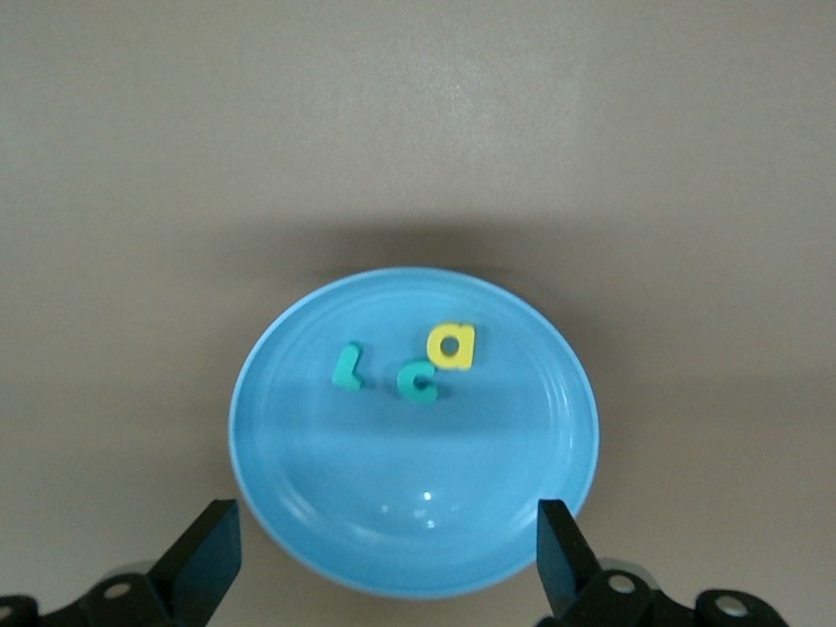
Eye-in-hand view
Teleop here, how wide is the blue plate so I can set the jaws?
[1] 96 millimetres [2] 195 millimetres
2
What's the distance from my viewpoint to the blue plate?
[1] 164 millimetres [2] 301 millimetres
2
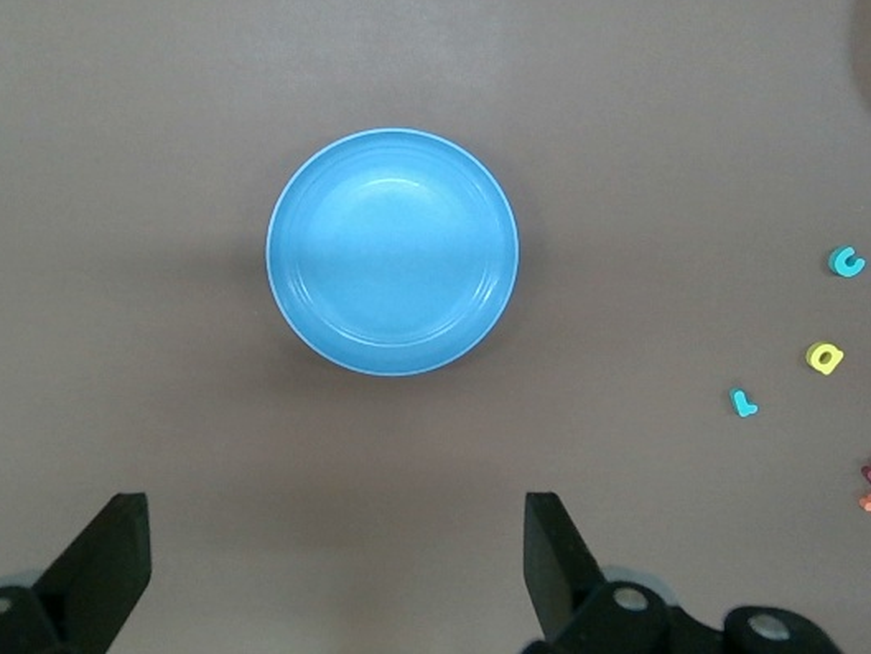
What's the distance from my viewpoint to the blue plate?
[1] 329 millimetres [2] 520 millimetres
2
